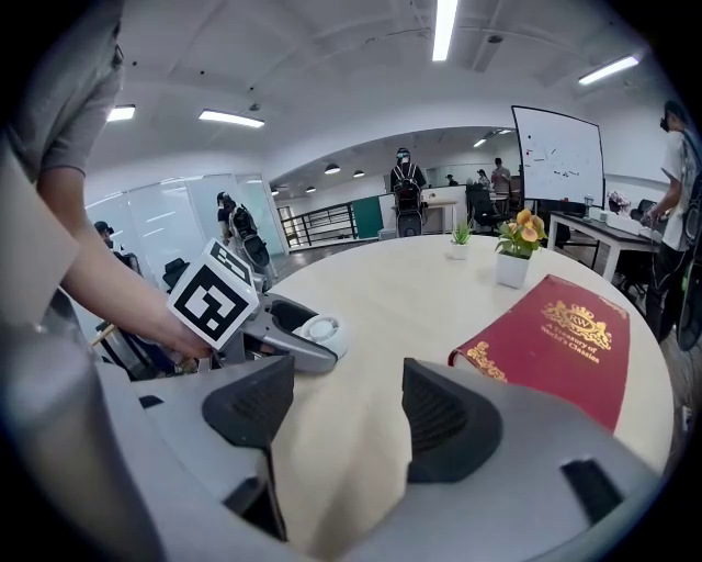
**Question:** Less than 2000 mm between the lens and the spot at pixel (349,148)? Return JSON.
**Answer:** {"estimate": false}

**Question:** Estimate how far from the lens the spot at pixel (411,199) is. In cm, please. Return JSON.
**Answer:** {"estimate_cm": 196.7}

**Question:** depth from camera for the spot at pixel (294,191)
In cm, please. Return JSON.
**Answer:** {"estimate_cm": 507.7}

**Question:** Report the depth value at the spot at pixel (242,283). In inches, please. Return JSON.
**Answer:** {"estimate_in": 5.5}

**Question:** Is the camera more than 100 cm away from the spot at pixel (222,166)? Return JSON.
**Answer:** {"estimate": true}

